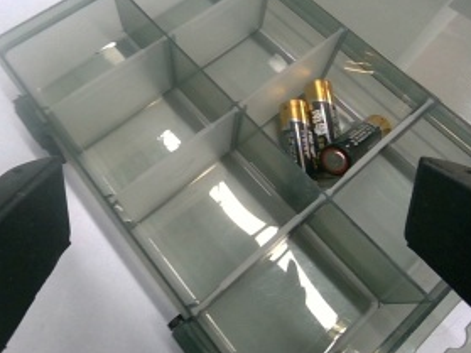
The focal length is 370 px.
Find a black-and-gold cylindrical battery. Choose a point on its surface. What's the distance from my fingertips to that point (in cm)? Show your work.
Where the fingertips would meet: at (230, 176), depth ≈ 11.2 cm
Black-and-gold cylindrical battery: at (318, 90), depth ≈ 18.1 cm
Forward = object depth − fingertip depth = 18.1 − 11.2 = 6.9 cm
Right of the fingertips ≈ 4.9 cm
Down from the fingertips ≈ -3.8 cm
Distance = √(forward² + right² + down²) = √(6.9² + 4.9² + (-3.8)²) = 9.3 cm
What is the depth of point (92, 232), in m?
0.171
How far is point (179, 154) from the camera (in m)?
0.143
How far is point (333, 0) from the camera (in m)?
0.216
